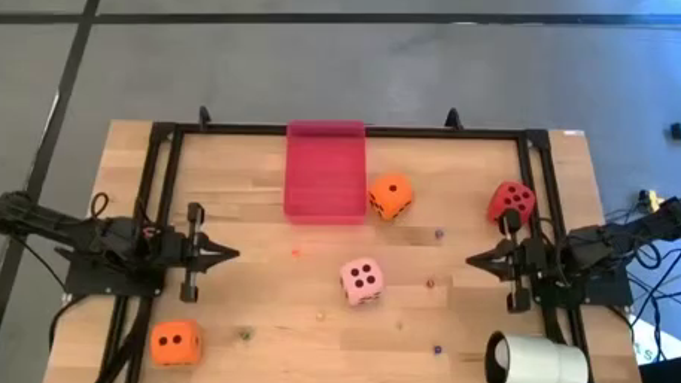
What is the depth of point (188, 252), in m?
0.878
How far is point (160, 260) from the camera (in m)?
0.848
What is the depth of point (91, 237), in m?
0.862
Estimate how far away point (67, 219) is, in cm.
87.6
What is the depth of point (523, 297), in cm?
81.9
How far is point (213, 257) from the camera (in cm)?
87.2
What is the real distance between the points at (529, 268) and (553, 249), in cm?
6.0
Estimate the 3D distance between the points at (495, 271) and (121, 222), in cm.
66.5
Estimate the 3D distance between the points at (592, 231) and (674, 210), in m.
0.244
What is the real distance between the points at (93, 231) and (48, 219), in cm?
8.8
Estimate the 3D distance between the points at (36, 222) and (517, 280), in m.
0.879
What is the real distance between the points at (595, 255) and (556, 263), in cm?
8.4
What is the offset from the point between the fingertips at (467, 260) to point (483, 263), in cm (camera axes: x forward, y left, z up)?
-1.3, -2.6, -0.4
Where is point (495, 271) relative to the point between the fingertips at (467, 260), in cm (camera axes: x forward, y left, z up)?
0.3, -5.3, -2.2
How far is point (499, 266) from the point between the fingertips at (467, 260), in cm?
5.8
